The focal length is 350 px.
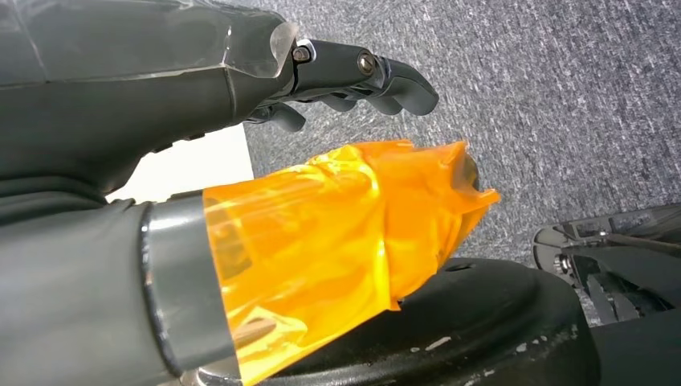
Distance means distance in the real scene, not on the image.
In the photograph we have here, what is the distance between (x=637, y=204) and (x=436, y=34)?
0.381 m

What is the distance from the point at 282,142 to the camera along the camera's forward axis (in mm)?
911

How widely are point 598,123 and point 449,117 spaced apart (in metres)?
0.207

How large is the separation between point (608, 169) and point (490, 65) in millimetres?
216

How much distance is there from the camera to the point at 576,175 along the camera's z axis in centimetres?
45.3

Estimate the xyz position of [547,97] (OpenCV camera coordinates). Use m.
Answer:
(0.282, -0.133, 0.470)

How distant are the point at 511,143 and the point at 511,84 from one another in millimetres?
84

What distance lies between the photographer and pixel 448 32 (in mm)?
565

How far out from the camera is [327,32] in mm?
762

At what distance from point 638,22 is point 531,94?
0.130 meters

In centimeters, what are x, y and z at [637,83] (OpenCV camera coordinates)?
(34.8, -13.2, 40.4)

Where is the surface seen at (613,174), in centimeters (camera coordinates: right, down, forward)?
(33.7, -2.6, 42.4)

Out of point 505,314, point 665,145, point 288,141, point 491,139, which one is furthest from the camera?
point 288,141

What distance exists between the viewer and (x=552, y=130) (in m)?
0.469

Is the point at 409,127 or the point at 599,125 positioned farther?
the point at 409,127

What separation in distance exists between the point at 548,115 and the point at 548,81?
0.045 m

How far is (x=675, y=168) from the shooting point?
38.6 cm

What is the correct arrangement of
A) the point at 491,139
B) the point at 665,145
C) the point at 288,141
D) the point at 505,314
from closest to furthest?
the point at 505,314
the point at 665,145
the point at 491,139
the point at 288,141

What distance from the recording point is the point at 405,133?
2.092ft

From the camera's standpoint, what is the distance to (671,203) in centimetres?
39.0

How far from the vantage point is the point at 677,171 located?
38.5cm

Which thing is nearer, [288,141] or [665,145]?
[665,145]
